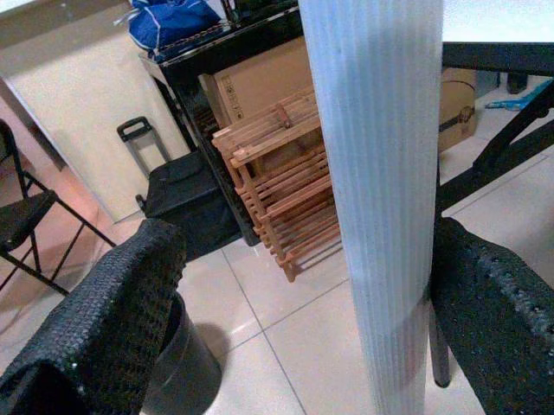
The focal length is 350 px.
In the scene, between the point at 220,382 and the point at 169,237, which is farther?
the point at 220,382

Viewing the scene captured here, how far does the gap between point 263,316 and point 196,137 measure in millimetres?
570

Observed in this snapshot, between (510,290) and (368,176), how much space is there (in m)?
0.03

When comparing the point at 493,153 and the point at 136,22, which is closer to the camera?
the point at 493,153

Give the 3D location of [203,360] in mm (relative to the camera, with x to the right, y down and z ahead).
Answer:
(-180, 389, 853)

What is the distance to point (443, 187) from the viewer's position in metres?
0.50

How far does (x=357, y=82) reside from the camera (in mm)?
59

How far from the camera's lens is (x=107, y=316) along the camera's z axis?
60mm

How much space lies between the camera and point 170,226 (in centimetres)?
9.0

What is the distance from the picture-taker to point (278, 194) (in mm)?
1051

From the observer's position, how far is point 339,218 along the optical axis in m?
0.08

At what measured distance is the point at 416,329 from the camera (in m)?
0.09

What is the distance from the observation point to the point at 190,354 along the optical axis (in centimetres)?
80.9

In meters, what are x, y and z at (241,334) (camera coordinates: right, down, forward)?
(-0.098, 0.371, 0.979)

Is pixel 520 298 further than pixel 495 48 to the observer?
No

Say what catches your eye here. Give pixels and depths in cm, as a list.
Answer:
- pole (381, 172): 6.6 cm

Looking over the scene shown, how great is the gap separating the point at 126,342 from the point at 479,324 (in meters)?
0.07

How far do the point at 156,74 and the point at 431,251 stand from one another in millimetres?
1193
